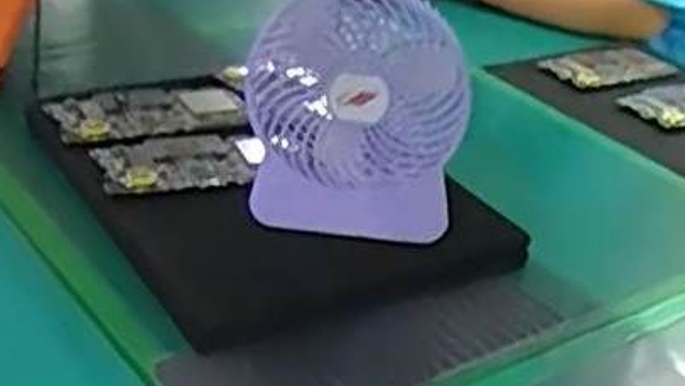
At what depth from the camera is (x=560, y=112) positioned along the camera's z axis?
1.013 meters

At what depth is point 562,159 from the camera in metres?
1.164

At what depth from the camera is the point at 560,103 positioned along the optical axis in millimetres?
1026

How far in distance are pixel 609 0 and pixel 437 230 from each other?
0.592 m

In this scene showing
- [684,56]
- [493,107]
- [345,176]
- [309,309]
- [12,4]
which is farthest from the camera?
[684,56]

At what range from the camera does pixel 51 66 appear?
1.081 metres

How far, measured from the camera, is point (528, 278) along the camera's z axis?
0.724 meters

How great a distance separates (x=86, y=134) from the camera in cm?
84.3

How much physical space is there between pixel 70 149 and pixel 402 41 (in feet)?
0.921

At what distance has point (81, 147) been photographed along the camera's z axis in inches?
31.57

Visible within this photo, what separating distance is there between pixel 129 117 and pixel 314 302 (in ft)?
0.997

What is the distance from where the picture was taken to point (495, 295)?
698 mm

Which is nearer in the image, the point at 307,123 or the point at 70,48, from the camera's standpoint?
the point at 307,123

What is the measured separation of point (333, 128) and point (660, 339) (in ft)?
0.832

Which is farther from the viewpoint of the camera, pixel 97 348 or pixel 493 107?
pixel 493 107

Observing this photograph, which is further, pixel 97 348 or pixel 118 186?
pixel 118 186

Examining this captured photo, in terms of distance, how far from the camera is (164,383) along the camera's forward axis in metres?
0.628

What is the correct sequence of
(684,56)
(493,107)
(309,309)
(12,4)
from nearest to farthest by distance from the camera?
(309,309) < (12,4) < (493,107) < (684,56)

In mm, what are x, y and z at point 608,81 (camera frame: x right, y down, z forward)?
(267, -112, 1043)

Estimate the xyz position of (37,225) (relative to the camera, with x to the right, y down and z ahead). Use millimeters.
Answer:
(-215, 23, 768)

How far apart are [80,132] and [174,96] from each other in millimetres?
95

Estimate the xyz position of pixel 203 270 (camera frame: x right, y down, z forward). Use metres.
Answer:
(-0.097, 0.055, 0.746)

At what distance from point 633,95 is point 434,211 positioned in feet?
1.297
